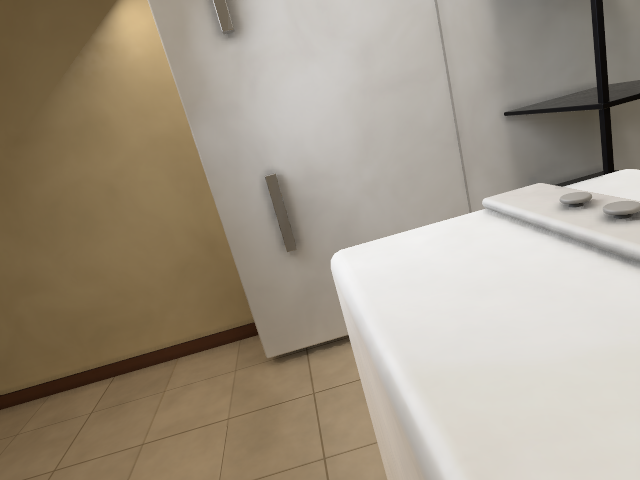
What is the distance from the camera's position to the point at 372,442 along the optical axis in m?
1.478

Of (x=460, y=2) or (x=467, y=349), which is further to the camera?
(x=460, y=2)

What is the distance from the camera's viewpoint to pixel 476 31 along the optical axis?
6.018ft

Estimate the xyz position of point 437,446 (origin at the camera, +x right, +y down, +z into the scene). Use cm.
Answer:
(8.9, 15.6, 31.9)

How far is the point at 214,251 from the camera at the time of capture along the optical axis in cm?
237.0

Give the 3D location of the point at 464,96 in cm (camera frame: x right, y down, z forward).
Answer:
(65.0, -64.5, 189.7)

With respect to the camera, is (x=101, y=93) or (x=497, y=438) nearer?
(x=497, y=438)

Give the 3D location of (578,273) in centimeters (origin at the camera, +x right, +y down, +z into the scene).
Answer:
(30.9, 4.0, 50.4)

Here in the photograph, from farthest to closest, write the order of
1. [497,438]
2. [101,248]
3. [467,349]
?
[101,248]
[467,349]
[497,438]

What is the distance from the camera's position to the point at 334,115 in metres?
1.854

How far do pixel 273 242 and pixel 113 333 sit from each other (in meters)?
1.193

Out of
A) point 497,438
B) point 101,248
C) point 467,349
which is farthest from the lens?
point 101,248

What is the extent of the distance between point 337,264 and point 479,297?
0.313 meters

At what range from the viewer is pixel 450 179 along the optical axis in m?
1.985

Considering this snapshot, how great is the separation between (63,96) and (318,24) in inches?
52.12

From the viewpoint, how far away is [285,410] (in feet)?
5.804

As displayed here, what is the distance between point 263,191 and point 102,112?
38.31 inches

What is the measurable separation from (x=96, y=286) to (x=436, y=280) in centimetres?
225.9

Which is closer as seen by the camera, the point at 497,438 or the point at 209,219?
the point at 497,438

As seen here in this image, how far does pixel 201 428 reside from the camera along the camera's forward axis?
5.903 ft

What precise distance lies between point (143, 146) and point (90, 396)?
139.5 cm

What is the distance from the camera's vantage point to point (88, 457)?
1809mm

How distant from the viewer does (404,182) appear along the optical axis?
1.964 m
